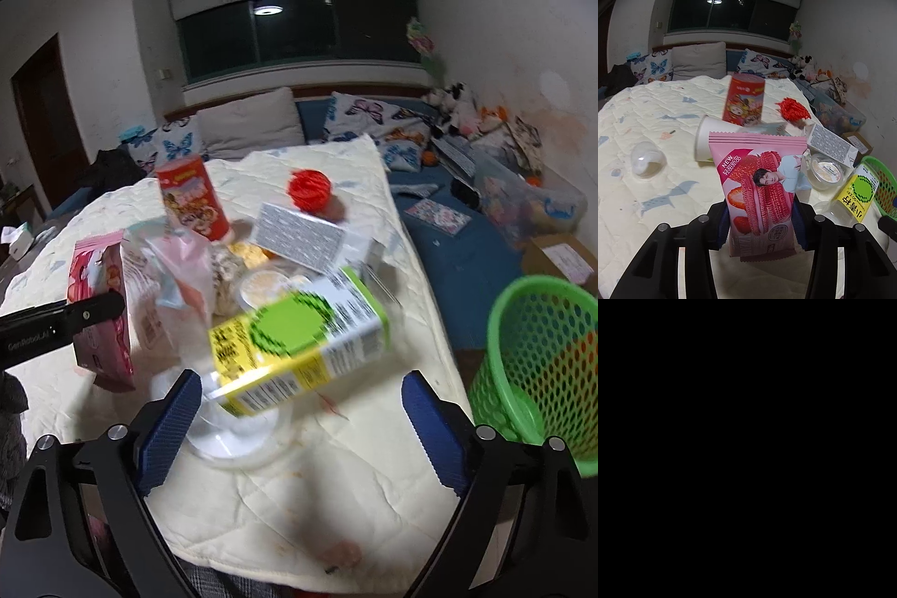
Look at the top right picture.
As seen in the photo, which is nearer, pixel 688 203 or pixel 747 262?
pixel 747 262

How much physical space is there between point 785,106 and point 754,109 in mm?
147

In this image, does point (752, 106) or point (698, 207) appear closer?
point (698, 207)

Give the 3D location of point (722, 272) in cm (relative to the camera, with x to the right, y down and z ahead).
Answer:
(-3.1, 13.5, 11.1)

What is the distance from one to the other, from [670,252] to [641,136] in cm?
28.1

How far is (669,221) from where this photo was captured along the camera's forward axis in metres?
0.14

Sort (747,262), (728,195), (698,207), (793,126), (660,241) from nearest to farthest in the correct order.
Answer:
1. (660,241)
2. (728,195)
3. (747,262)
4. (698,207)
5. (793,126)

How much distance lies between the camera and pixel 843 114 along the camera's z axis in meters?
0.79

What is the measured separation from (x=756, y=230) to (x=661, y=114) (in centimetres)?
34.0

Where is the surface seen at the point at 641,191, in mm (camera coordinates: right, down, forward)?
(-160, 59, 160)

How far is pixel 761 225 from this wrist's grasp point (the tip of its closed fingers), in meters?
0.04

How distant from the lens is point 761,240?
9.2 centimetres

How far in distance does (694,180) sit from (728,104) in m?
0.13

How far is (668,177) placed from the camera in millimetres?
188

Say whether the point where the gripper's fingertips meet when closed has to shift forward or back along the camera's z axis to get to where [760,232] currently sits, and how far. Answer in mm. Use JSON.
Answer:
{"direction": "back", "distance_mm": 37}

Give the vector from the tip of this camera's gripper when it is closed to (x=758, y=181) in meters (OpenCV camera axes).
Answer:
(-0.004, -0.020, -0.037)

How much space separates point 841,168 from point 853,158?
0.03 metres

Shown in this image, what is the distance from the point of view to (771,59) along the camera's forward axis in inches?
53.41

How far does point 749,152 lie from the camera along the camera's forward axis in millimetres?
95

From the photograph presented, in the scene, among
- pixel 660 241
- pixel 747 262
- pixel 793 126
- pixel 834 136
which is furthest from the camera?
pixel 793 126

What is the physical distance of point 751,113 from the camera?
0.727 ft

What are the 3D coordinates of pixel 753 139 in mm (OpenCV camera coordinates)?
(4, -7, 99)

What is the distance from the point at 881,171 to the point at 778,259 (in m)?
0.55

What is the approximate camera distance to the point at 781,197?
0.09 m

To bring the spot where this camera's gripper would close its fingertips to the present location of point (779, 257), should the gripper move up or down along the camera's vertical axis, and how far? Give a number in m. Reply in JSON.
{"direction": "down", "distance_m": 0.052}

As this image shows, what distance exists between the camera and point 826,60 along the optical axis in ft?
3.82
